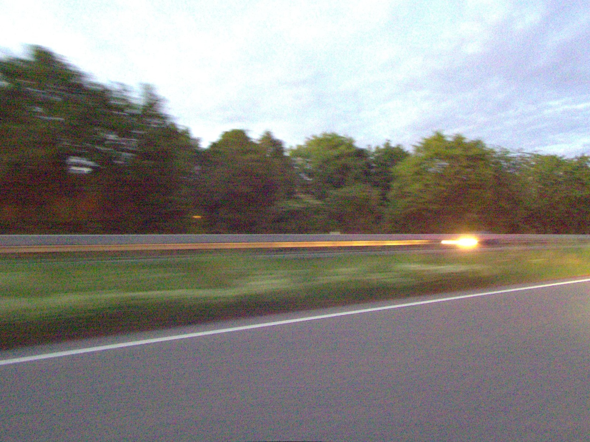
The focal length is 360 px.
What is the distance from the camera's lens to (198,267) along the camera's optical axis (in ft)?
23.8

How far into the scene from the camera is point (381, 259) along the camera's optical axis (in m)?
9.27

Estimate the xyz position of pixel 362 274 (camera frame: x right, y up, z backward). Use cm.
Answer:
(135, -103, -722)

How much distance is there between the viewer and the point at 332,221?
28159mm

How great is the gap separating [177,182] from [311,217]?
10196 mm

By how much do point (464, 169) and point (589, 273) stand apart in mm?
19983

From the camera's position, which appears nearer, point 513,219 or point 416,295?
point 416,295

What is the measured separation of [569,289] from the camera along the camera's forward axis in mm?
8602

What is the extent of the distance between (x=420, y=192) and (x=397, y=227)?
3.36 meters

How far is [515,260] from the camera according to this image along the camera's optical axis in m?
11.5

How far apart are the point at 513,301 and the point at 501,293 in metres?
0.79

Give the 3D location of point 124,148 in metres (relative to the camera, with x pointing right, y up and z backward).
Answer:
(-8.42, 3.45, -17.88)

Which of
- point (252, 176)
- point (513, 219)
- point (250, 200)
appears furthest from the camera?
point (513, 219)

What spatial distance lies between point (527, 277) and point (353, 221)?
18219 millimetres

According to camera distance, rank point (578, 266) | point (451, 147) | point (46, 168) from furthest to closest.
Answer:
point (451, 147), point (46, 168), point (578, 266)

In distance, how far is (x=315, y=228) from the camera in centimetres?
2607

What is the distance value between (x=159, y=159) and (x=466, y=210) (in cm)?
2665

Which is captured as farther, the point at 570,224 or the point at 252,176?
the point at 570,224

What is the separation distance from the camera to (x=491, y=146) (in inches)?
1447

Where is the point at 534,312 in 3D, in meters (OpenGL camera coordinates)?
(4.10, -1.51, -6.26)

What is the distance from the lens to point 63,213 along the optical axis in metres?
17.4

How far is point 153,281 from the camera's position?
239 inches

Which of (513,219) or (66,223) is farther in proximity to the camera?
(513,219)
